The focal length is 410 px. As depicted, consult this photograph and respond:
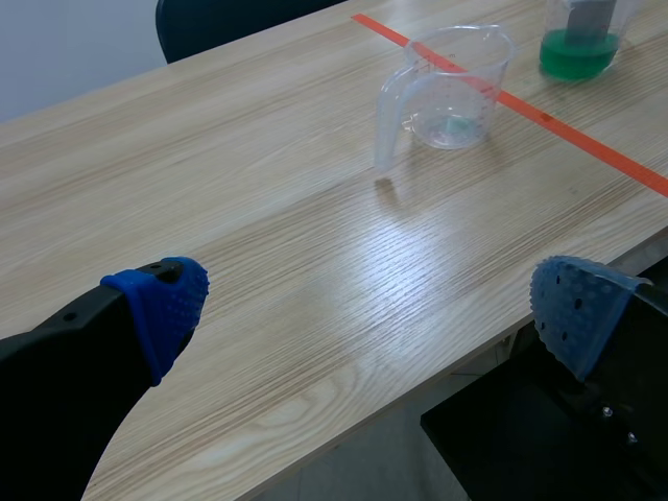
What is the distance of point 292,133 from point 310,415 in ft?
1.02

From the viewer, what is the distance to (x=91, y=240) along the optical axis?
38.4 centimetres

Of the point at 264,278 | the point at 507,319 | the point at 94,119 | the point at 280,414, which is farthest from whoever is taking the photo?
the point at 94,119

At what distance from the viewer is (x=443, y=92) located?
350 mm

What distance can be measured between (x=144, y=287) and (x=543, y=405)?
50.4cm

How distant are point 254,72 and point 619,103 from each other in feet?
1.44

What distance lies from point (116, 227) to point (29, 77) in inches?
19.77

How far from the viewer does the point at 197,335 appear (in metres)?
0.30

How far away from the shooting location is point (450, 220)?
347mm

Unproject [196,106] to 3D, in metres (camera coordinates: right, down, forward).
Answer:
(-0.178, -0.192, 0.517)

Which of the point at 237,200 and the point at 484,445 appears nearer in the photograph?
the point at 237,200

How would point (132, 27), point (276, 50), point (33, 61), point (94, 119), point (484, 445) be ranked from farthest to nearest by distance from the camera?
1. point (132, 27)
2. point (33, 61)
3. point (276, 50)
4. point (94, 119)
5. point (484, 445)

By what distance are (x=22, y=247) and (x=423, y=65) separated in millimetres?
425

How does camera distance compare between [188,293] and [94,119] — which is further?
[94,119]

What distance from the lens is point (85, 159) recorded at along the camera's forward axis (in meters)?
0.47

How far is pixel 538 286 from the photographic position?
0.356 ft

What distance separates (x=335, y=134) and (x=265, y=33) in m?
0.31

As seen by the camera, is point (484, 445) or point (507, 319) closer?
point (507, 319)

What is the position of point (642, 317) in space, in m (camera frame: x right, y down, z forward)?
(0.058, 0.011, 0.077)

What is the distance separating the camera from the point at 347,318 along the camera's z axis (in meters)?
0.30

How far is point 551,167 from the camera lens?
372 millimetres

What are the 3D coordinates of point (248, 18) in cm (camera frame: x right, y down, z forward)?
(-14.3, -38.9, 65.7)

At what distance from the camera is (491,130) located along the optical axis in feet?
1.36
